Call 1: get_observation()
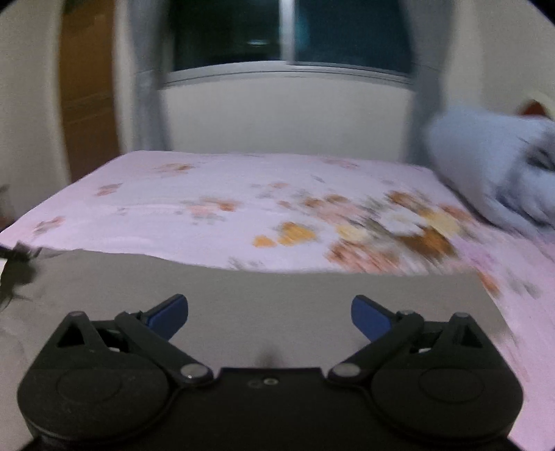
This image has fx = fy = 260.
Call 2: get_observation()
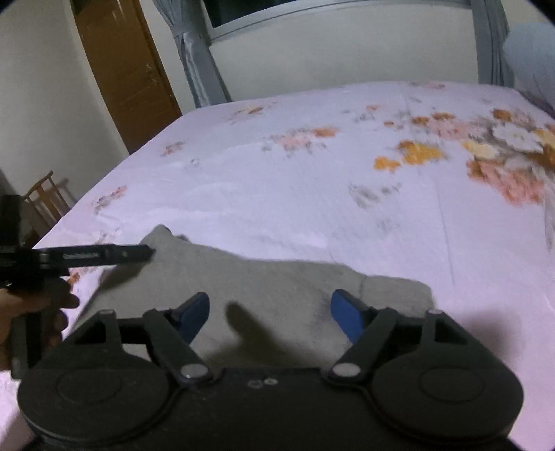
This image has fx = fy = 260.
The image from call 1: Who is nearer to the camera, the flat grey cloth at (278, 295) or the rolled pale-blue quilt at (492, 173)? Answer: The flat grey cloth.
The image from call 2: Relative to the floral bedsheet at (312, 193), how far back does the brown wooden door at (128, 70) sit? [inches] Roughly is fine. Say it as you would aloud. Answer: Forty-four inches.
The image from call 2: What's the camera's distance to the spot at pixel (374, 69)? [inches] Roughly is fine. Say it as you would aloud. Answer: Forty-one inches.
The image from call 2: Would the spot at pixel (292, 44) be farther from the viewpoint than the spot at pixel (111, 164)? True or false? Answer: False.
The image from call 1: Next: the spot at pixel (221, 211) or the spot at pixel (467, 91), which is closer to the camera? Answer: The spot at pixel (221, 211).
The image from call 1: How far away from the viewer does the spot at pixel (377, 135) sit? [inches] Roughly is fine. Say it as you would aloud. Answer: Fifty-two inches.
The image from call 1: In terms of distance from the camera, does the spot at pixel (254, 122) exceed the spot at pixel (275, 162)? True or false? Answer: True.
